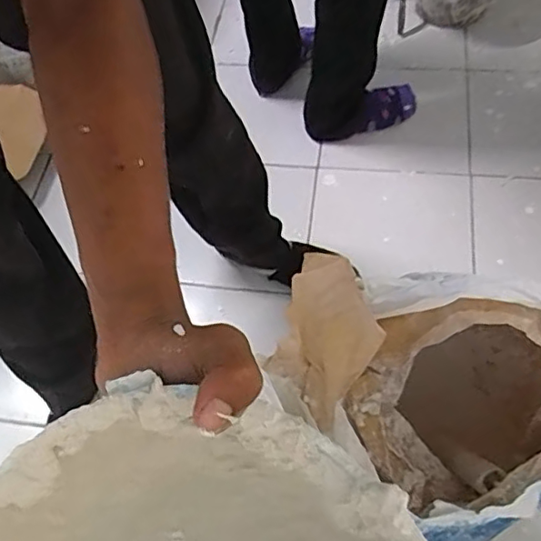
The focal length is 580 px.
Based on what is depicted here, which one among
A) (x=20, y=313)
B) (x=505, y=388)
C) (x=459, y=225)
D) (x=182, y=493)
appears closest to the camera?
(x=182, y=493)

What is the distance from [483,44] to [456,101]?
0.533ft

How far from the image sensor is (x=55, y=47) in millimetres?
341

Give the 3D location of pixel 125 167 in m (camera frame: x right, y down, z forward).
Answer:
(-0.082, -0.058, 0.327)

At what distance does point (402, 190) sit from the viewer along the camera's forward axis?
111.7cm

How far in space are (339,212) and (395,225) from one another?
0.10 metres

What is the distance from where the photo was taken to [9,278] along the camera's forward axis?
0.72 m

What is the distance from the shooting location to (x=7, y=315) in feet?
2.41

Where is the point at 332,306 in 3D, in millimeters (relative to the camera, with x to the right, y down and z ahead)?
(47, 28, 447)

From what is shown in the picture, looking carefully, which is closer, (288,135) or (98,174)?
(98,174)

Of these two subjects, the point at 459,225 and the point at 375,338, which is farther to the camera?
the point at 459,225

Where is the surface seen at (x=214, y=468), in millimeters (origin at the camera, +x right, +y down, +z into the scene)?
(-29, 102, 298)

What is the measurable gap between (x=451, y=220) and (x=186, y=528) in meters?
0.89

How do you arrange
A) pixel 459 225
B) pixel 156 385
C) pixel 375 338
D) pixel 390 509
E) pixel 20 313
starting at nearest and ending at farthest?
pixel 390 509, pixel 156 385, pixel 375 338, pixel 20 313, pixel 459 225

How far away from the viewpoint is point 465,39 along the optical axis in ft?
4.17

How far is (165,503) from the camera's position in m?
0.29

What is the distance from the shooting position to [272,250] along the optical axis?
0.97m

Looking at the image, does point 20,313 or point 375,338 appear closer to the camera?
point 375,338

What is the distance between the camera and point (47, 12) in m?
0.34

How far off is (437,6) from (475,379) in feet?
3.06

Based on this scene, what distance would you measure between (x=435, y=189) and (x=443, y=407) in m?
0.53

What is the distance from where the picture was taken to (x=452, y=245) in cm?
103.5

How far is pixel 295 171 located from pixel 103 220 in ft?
2.82
